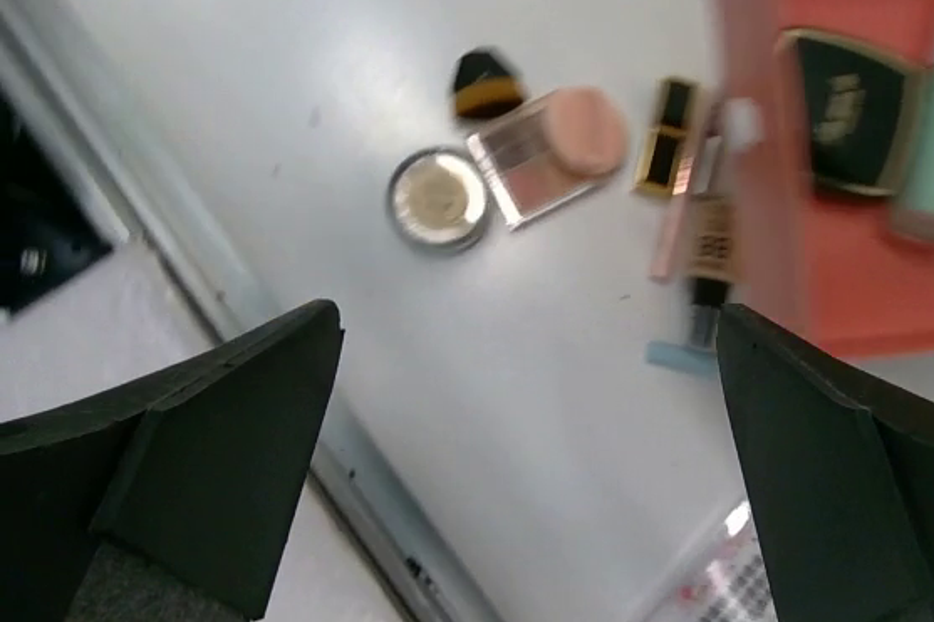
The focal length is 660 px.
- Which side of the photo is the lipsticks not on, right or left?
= left
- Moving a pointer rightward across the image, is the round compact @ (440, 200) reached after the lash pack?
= no
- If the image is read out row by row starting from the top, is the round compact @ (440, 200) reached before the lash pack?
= yes
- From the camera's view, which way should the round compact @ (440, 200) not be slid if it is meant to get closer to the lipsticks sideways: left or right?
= left
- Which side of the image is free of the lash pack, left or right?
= left
